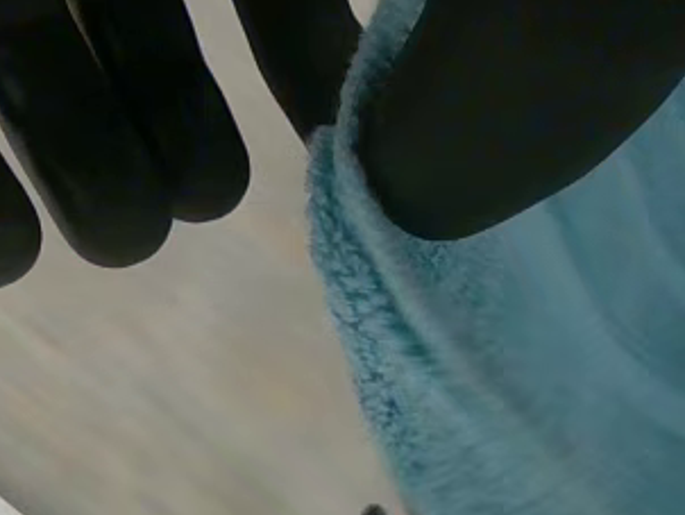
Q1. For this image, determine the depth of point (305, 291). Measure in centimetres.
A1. 59.3 cm or so.

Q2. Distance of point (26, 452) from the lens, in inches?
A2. I'd say 23.8 in.

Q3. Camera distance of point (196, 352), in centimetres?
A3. Roughly 59.6 cm from the viewpoint.

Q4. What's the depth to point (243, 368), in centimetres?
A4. I'd estimate 59.4 cm.

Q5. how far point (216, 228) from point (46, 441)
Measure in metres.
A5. It comes to 0.193 m.

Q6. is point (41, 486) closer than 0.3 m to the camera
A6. no

